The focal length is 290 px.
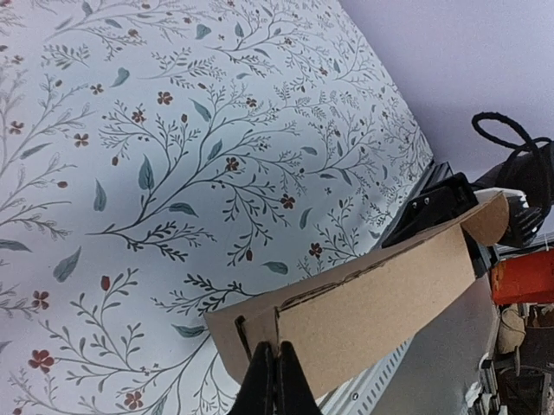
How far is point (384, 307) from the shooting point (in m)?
0.134

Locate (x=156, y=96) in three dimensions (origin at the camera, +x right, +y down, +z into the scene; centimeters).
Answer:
(-11.5, -10.4, 26.0)

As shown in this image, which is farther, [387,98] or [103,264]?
[387,98]

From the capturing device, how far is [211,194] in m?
0.270

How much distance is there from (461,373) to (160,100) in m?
0.741

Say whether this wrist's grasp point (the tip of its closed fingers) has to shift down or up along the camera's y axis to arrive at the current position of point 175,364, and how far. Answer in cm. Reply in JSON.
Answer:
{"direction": "down", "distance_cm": 7.8}

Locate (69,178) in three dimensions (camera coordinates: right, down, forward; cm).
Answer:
(-16.3, -2.0, 19.6)

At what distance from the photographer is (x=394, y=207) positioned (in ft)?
1.471

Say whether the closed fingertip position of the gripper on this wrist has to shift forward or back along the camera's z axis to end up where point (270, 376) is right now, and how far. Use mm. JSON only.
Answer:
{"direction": "back", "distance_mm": 20}

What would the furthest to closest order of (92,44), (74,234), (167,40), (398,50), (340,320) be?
1. (398,50)
2. (167,40)
3. (92,44)
4. (74,234)
5. (340,320)

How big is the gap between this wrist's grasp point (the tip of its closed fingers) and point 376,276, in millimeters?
67

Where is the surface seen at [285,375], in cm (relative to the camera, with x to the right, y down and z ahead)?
(0.3, 4.7, 7.1)

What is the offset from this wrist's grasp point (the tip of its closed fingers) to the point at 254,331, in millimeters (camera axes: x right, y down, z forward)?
(-8, -4, 12)

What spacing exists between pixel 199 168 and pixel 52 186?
0.134 m

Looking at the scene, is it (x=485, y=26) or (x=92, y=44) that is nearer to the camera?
(x=92, y=44)

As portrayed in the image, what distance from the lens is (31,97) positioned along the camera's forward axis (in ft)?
0.610

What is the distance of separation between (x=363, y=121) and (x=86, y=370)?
0.492 metres

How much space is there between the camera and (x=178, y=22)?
300 millimetres

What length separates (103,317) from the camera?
0.186 m

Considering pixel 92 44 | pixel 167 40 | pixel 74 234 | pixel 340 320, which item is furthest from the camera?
pixel 167 40

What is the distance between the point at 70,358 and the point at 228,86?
1.015 ft

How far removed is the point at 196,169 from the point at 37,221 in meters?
0.148

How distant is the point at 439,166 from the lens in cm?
63.5

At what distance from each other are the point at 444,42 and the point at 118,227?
2.334ft

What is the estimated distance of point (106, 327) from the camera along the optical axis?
0.606 ft

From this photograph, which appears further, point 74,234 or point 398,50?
point 398,50

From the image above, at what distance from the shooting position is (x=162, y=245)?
0.230 m
